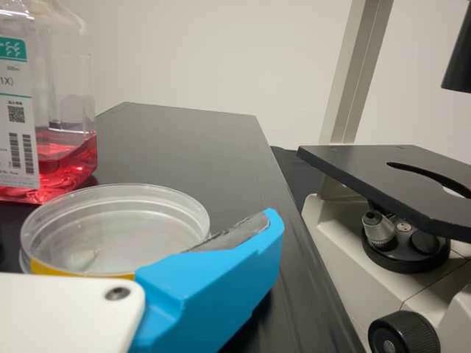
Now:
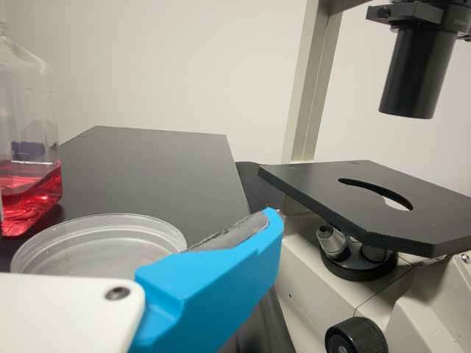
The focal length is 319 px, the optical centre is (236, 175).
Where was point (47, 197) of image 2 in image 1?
[82, 168]
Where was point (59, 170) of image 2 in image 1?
[94, 140]
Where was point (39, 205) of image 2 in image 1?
[74, 175]
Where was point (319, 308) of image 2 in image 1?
[359, 299]
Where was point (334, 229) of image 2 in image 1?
[383, 216]
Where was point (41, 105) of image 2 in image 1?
[79, 69]
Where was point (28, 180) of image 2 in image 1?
[64, 148]
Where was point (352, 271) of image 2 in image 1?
[400, 262]
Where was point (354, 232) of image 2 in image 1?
[413, 219]
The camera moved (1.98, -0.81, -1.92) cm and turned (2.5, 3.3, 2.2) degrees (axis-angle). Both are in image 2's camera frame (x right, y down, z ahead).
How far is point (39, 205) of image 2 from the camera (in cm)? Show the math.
In image 1: (74, 175)
Lens distortion: small
With the camera's turn undone = (74, 175) rotated by (-2.5, -3.3, -2.2) degrees = (50, 196)
Shift in x = 50 - 39 = 11 px
Pixels from centre = 50 - 236 = -186 px
Depth = (focal length * move right - pixels from centre * move ahead) / shift = (319 * 1.98 - (-186) * (-1.92)) / 11 = (631.62 - 357.12) / 11 = 274.5 / 11 = 25.0 cm
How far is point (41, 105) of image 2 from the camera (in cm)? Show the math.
In image 1: (79, 69)
Lens distortion: small
With the camera's turn undone = (79, 69) rotated by (-2.5, -3.3, -2.2) degrees = (54, 88)
Shift in y = 88 - 105 = -17 px
Pixels from centre = 88 - 175 = -87 px
Depth = (focal length * move down - pixels from centre * move ahead) / shift = (319 * (-0.81) - (-87) * (-1.92)) / (-17) = (-258.39 - 167.04) / (-17) = -425.43 / (-17) = 25.0 cm
